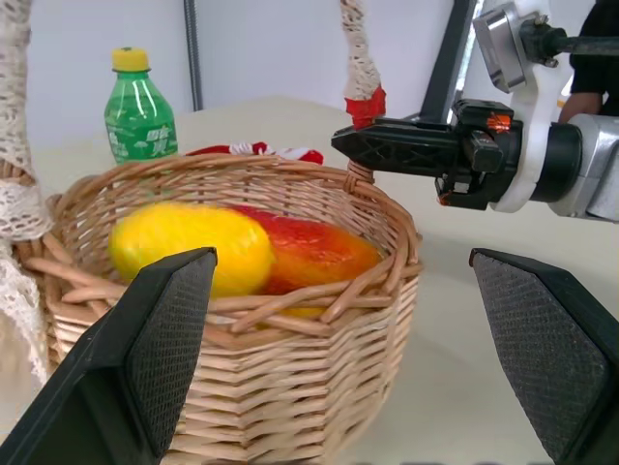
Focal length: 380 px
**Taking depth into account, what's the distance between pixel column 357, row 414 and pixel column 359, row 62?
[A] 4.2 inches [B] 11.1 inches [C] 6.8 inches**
[C]

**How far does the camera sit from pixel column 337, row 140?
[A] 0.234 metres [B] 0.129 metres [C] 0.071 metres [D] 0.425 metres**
[A]

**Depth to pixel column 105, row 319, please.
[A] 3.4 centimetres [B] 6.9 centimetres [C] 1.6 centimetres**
[B]

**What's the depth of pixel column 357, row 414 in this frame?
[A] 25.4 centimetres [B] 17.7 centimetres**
[B]

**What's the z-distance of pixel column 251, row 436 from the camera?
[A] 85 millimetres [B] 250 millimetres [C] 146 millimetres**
[C]

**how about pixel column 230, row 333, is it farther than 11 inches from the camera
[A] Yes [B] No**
[B]

